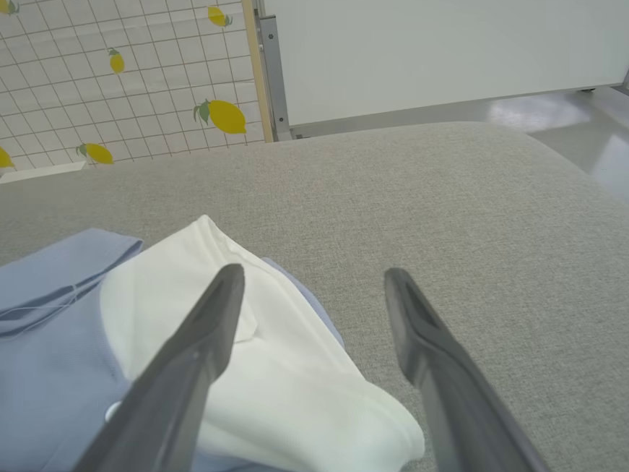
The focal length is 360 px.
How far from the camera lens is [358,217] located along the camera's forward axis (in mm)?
291

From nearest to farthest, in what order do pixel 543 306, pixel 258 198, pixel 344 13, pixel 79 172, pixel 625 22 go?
pixel 543 306 < pixel 258 198 < pixel 79 172 < pixel 344 13 < pixel 625 22

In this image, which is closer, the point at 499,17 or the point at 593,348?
the point at 593,348

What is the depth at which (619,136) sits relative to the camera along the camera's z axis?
108.8 centimetres

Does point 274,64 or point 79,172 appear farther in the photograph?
point 274,64

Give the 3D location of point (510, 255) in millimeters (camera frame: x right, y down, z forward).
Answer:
(140, 14, 256)

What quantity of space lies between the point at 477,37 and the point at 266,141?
2.207 ft

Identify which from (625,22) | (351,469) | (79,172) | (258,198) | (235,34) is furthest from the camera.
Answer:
(625,22)

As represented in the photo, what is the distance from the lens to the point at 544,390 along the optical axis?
183 mm

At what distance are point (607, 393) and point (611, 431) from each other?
0.065ft

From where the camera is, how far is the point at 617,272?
0.243 m

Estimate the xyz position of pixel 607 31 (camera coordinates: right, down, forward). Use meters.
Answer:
(0.880, -0.614, 1.066)

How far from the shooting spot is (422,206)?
301 mm

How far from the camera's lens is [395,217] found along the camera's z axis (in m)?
0.289

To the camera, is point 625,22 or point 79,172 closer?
point 79,172

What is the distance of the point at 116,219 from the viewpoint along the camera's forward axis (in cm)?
30.7

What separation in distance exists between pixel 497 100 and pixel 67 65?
4.233ft

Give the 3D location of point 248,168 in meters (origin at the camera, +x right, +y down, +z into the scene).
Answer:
(-0.067, -0.070, 0.367)

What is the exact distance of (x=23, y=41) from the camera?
692mm

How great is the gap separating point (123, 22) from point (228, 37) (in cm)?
21.2

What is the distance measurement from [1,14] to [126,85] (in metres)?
0.255

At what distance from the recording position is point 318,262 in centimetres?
25.3

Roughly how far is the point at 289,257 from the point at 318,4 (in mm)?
884
